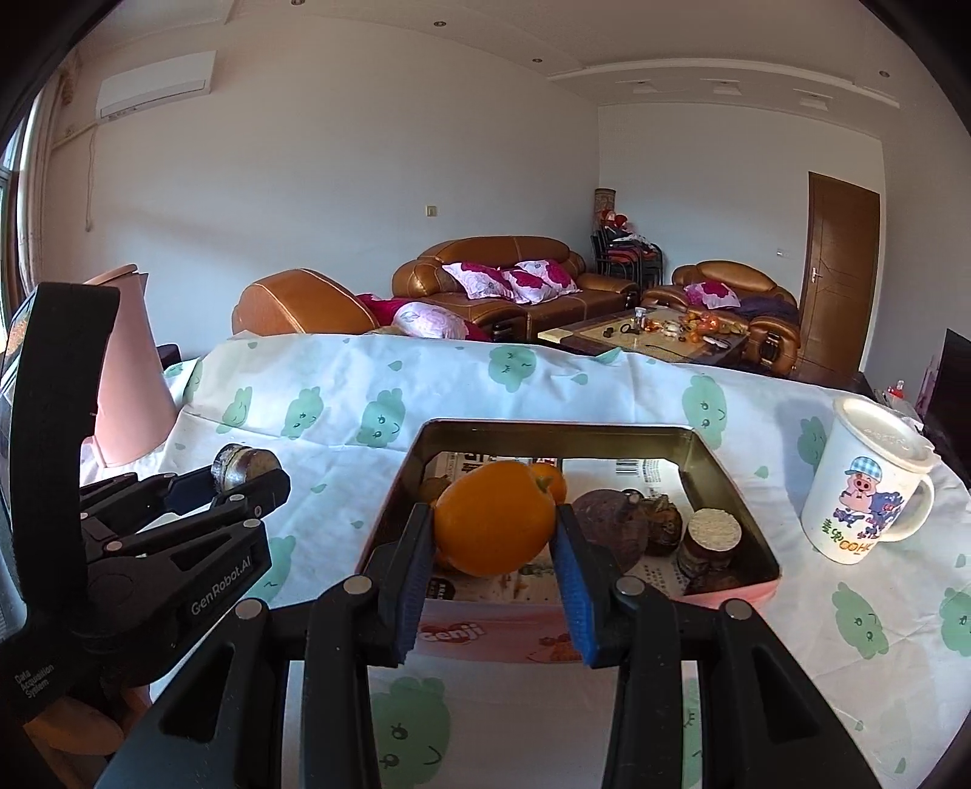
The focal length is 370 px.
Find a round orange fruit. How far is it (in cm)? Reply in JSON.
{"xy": [493, 516], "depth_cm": 10.5}
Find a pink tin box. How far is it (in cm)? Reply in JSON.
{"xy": [456, 628], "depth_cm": 13.5}
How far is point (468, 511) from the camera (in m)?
0.106
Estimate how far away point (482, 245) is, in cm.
277.2
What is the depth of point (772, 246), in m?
2.792
